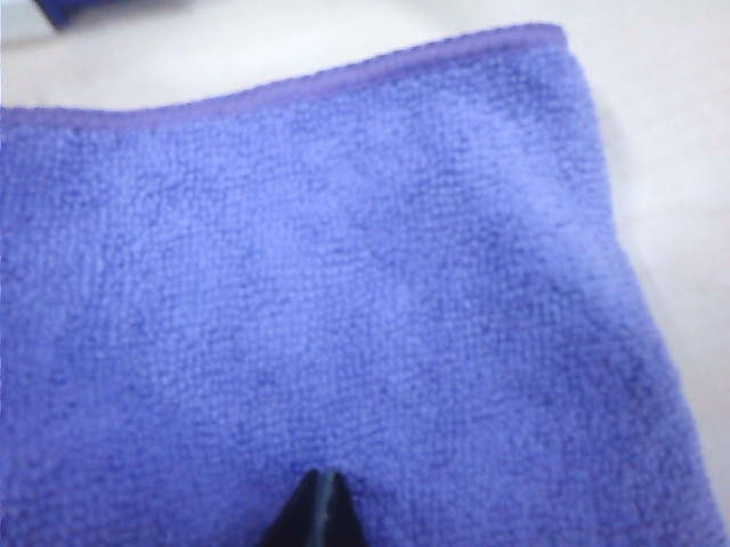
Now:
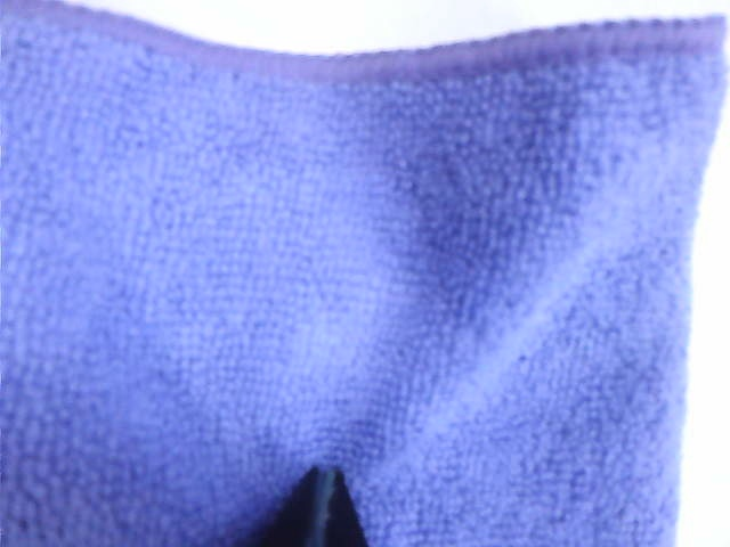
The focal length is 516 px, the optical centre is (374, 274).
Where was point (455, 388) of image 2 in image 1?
moved
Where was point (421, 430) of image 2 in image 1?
moved
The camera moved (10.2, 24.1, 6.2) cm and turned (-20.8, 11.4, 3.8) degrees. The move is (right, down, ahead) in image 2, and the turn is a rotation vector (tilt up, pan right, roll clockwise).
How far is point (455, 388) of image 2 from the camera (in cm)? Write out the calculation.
Match in image 1: it moved, so can't triangulate
Depth ≈ 10.3 cm
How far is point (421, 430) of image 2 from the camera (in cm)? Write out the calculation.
Match in image 1: it moved, so can't triangulate
Depth ≈ 10.3 cm
